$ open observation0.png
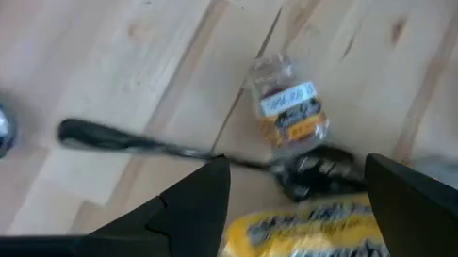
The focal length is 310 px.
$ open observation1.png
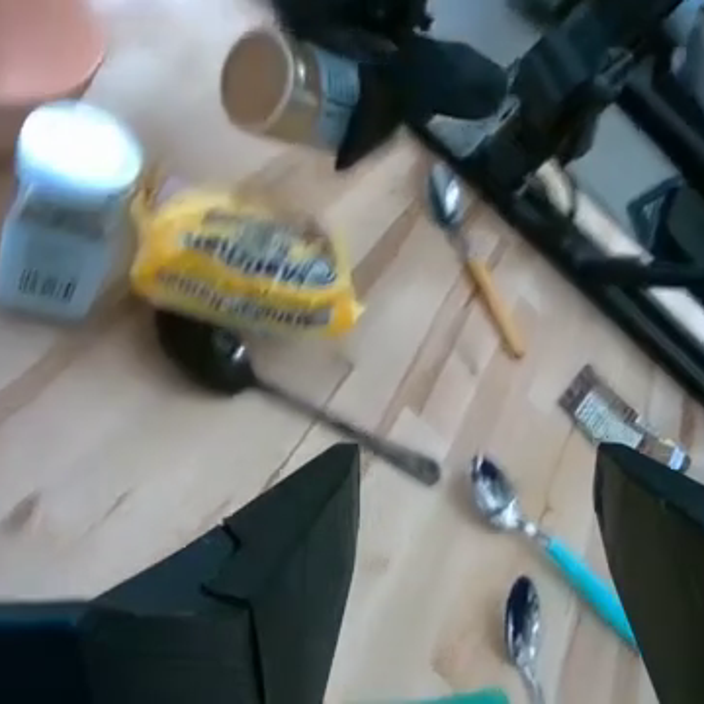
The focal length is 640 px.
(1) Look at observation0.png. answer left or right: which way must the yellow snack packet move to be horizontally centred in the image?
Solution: left
